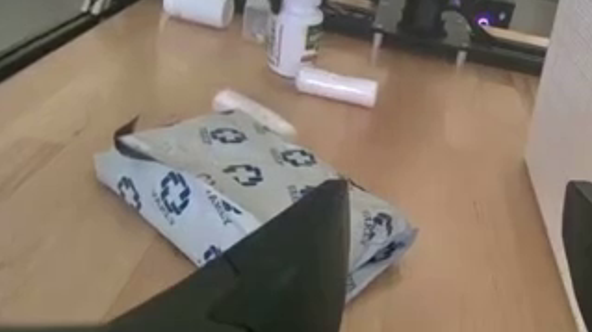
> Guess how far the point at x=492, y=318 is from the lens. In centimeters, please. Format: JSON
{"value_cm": 35.7}
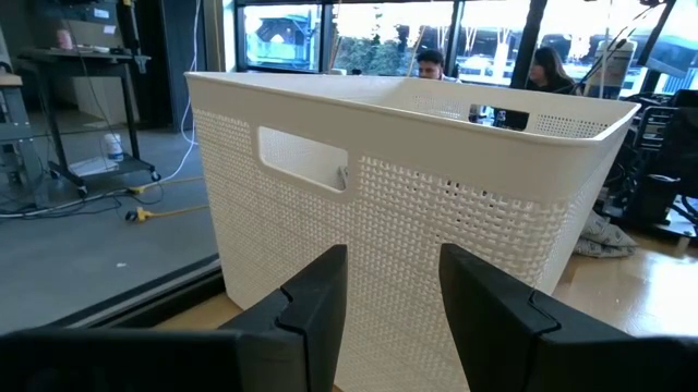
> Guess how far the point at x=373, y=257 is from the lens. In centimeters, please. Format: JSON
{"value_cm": 19.8}
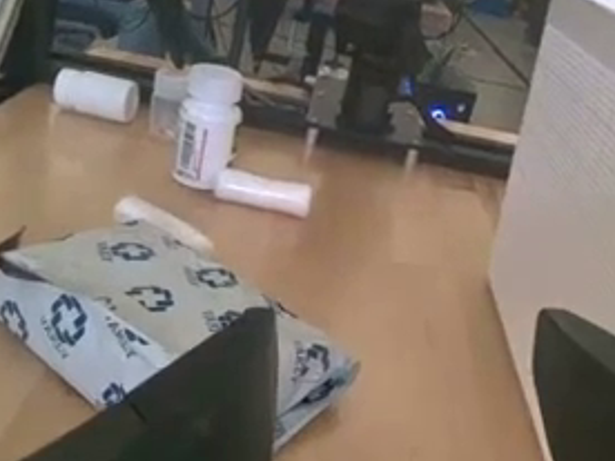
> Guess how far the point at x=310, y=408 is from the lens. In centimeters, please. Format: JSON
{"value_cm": 36.7}
